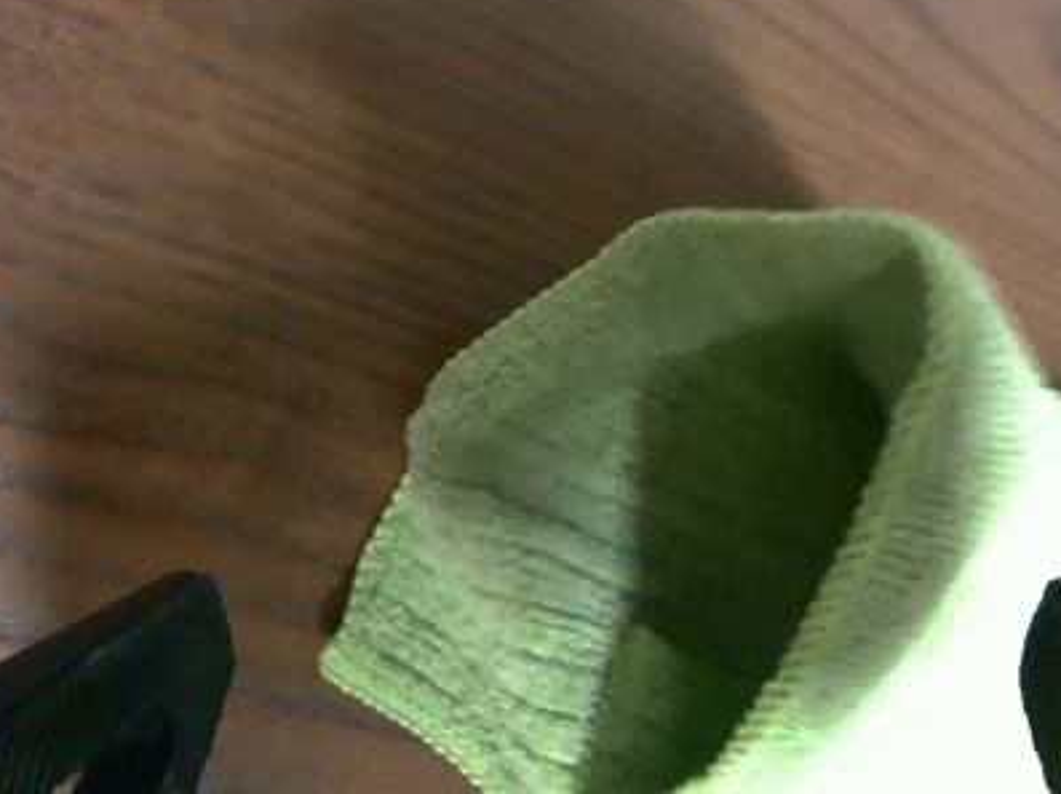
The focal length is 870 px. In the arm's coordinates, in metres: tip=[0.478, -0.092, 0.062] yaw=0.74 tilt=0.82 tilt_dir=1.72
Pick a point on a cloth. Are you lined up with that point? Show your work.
Cloth: pixel (757, 487)
Going straight down, the gripper lands at: (415, 569)
Error right in the image ≈ 0.073 m
Error up in the image ≈ 0.015 m
Image right, in the arm's axes = (cos(yaw), sin(yaw)) = (cos(0.74), sin(0.74)) = (0.738, 0.674)
Image up, in the arm's axes = (-sin(yaw), cos(yaw)) = (-0.674, 0.738)
Move = error right × image right + error up × image up = 0.073 × (0.738, 0.674) + 0.015 × (-0.674, 0.738) = (0.044, 0.060) m
Goal = tip + move = (0.478, -0.092) + (0.044, 0.060) = (0.522, -0.032) m
Length of the move = √(0.044² + 0.060²) = 0.074 m
Lined up (within 0.02 m)? 0.074 ≥ 0.02, so no
